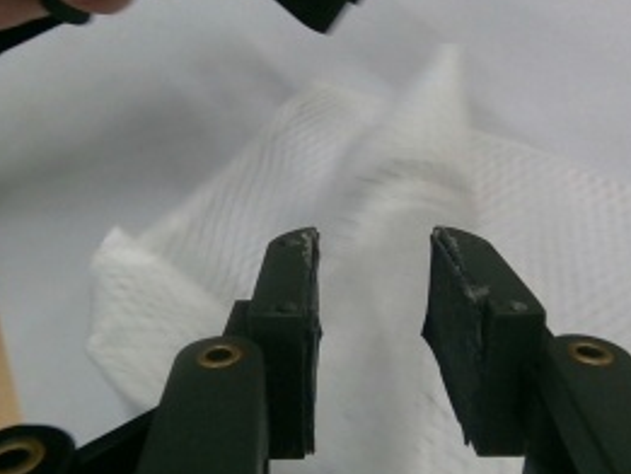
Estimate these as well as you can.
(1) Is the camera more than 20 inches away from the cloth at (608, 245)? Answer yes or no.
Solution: no
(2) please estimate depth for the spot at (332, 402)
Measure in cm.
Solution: 21.0 centimeters
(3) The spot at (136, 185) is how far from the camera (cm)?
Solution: 31.4 centimeters
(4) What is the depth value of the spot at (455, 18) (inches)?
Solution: 13.3 inches
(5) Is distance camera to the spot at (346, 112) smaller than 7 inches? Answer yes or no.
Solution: no
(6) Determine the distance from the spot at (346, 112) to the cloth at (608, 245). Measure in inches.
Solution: 6.2 inches
